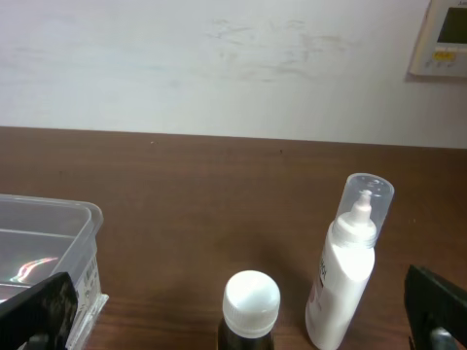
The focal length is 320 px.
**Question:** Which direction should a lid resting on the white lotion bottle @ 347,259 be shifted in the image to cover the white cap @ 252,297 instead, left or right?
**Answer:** left

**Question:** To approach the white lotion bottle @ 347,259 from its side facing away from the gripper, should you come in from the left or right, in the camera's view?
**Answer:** right

